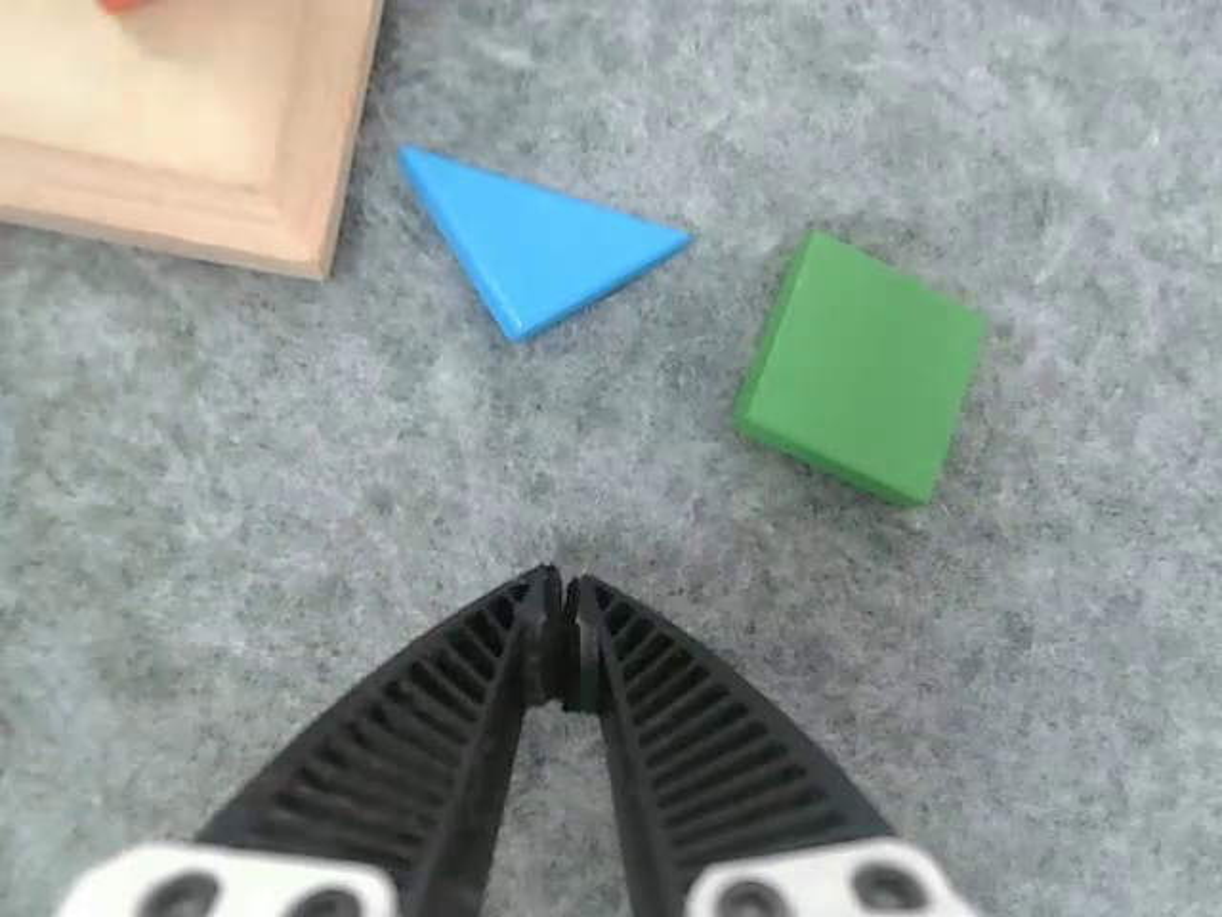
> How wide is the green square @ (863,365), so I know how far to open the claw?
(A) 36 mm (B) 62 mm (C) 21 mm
A
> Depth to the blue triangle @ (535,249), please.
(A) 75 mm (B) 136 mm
B
